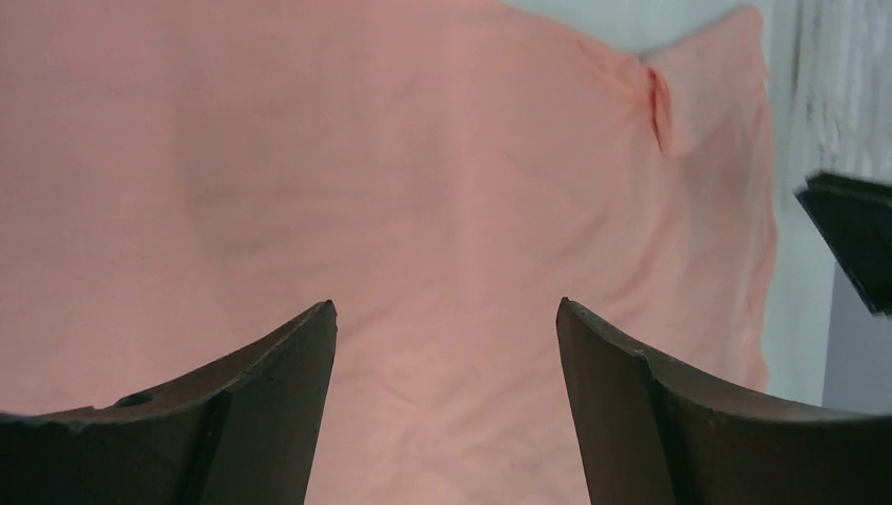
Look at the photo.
What's the spacing between the jaw tips and the pink cloth at pixel (417, 160)? I need it in m.
0.136
